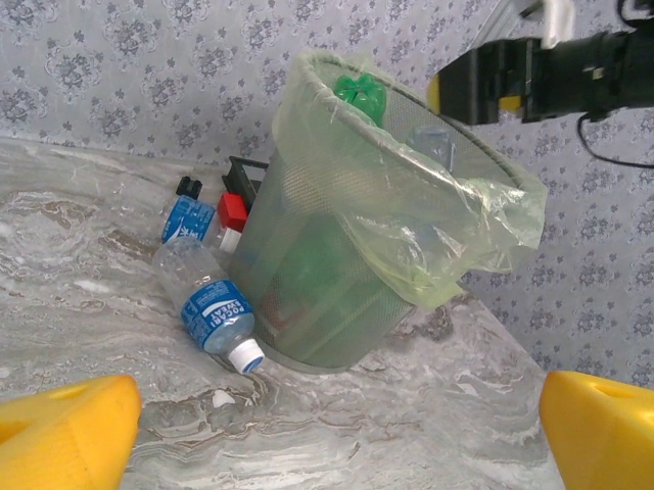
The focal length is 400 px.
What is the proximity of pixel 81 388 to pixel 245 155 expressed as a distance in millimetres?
724

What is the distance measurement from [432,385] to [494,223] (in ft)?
1.08

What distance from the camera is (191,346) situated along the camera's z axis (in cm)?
41.8

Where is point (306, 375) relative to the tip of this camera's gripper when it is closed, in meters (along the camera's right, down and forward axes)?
(-0.031, 0.114, 0.367)

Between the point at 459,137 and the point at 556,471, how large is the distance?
46.5 cm

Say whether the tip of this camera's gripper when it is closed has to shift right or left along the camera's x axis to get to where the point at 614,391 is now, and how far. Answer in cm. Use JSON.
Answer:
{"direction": "right", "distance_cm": 5.4}

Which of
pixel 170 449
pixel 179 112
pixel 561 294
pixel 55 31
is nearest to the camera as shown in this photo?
pixel 170 449

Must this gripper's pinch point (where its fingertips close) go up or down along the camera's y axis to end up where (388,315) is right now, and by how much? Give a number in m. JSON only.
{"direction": "down", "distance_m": 0.038}

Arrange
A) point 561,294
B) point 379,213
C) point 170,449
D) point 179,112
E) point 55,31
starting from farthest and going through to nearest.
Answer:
1. point 561,294
2. point 179,112
3. point 55,31
4. point 170,449
5. point 379,213

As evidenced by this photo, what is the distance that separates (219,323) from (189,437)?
10.3 cm

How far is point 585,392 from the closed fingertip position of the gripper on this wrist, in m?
0.05

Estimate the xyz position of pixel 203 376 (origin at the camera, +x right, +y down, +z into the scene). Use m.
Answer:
(-0.128, 0.130, 0.399)

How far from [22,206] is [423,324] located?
562mm

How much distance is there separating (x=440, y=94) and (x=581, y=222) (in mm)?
546

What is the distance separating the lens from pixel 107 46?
527mm

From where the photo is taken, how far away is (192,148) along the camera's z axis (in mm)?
699

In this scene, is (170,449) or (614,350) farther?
(614,350)

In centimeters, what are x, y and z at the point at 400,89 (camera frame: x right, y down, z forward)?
(8.5, -19.4, 49.6)

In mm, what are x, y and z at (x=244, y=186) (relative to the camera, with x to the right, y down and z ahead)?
(-136, -93, 627)

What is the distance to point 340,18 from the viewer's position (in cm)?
67.1

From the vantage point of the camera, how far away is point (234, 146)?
2.432 ft

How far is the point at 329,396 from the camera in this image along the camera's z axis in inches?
17.81

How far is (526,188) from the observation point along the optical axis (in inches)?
15.43

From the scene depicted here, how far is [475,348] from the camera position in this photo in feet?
2.18

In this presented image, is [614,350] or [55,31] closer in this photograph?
[55,31]

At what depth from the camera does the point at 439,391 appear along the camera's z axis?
0.55 metres

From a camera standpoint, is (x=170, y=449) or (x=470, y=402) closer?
(x=170, y=449)
